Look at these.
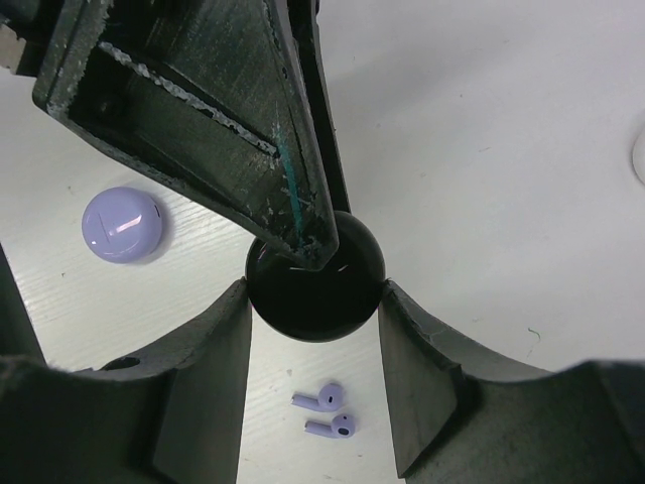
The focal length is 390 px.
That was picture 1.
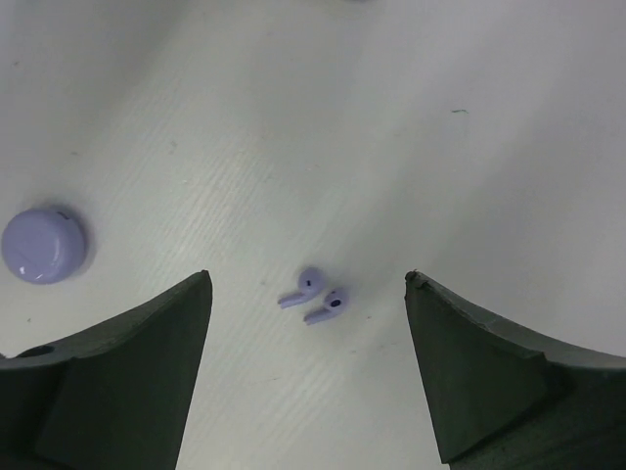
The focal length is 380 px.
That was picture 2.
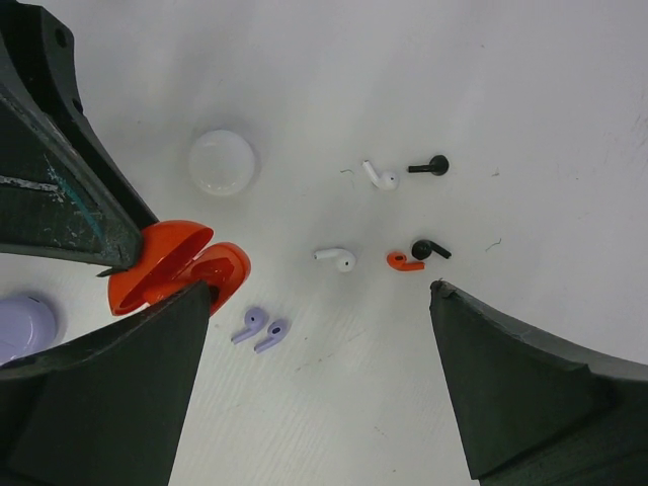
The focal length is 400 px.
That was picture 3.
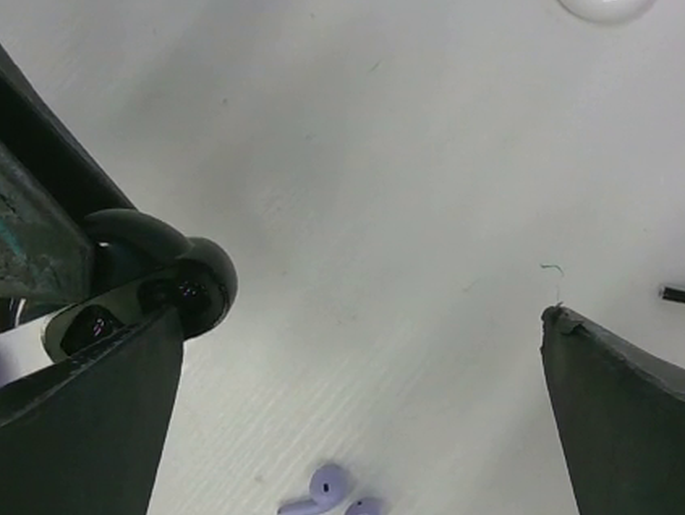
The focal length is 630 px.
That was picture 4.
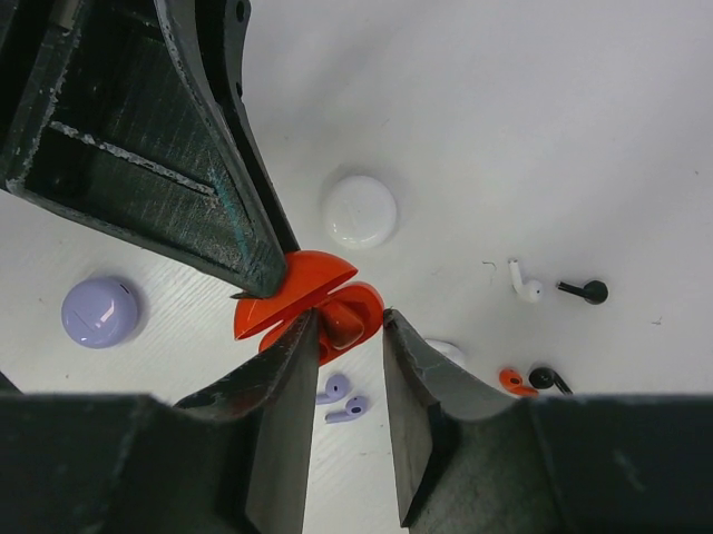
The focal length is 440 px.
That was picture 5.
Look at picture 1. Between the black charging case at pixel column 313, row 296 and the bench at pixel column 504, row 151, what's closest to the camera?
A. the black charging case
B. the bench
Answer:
A
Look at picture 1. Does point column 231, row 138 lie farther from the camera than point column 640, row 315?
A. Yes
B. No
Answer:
B
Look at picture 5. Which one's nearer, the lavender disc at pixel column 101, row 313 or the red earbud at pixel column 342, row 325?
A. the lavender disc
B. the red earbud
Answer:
B
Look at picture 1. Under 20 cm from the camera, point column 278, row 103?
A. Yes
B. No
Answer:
A
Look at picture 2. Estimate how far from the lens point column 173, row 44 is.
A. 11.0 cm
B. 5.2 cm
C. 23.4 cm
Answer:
C
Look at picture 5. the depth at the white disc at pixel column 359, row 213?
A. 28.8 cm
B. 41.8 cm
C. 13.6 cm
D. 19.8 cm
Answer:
A
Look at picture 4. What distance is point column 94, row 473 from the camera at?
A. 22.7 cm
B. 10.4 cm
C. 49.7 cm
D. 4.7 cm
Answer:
B
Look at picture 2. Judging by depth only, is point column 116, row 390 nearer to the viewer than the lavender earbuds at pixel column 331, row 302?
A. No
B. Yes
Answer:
B
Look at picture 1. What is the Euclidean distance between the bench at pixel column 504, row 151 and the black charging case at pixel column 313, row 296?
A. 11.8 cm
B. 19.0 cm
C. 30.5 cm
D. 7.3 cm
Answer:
B
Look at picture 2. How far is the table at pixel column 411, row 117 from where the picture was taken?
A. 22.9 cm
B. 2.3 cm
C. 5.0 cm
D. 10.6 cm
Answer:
A
